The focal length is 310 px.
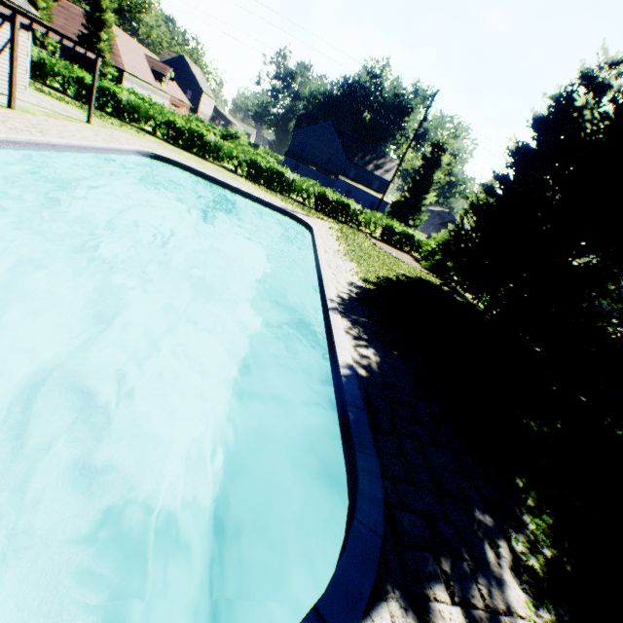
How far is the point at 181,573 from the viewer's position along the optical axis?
3818 mm

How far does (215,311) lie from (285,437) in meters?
5.28

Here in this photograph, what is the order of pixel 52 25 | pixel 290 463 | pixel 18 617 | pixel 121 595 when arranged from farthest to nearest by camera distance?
pixel 52 25
pixel 290 463
pixel 121 595
pixel 18 617

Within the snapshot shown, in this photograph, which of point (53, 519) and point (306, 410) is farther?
point (306, 410)

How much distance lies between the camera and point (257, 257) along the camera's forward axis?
732 inches

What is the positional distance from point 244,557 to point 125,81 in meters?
52.7

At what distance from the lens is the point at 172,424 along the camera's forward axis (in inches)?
223

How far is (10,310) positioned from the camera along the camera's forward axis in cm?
648

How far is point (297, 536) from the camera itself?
4.74m

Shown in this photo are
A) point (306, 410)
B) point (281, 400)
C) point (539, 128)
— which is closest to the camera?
point (306, 410)

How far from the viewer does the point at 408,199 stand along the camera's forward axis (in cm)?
5109

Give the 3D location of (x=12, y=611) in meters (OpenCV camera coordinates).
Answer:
(-2.90, 2.91, 3.01)

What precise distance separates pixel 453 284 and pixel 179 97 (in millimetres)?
59565

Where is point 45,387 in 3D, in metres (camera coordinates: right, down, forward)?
(-4.49, 1.29, 5.25)

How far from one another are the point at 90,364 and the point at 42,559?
345 cm

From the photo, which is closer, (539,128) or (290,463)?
(290,463)

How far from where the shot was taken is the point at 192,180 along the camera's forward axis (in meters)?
18.4

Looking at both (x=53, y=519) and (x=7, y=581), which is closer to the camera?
(x=7, y=581)

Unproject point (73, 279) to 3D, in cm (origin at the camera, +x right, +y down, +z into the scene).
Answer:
(-643, -86, 842)

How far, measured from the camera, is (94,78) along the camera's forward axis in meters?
15.3

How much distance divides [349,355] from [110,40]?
49.6 m

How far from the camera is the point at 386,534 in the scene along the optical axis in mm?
3143

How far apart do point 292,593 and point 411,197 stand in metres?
55.6
